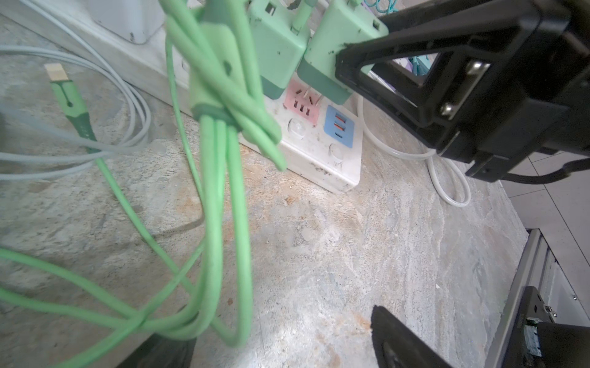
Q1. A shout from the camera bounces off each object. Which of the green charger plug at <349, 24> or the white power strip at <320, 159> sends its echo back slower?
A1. the white power strip

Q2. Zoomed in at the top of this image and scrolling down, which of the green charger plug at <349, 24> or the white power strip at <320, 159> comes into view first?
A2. the green charger plug

